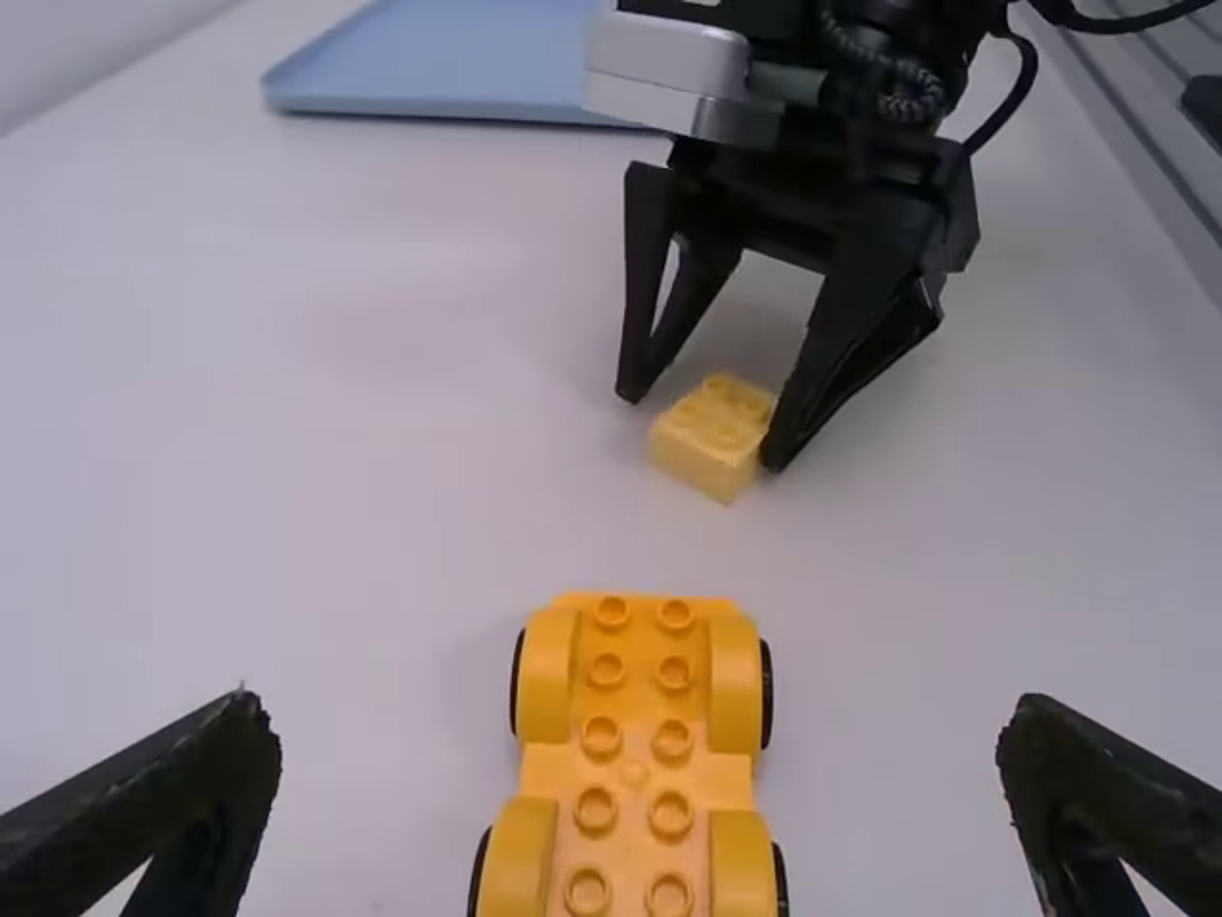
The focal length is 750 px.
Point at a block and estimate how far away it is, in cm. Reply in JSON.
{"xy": [707, 440], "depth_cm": 24.1}
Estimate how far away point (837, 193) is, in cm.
21.4
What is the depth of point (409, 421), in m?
0.275
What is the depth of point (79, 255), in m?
0.361
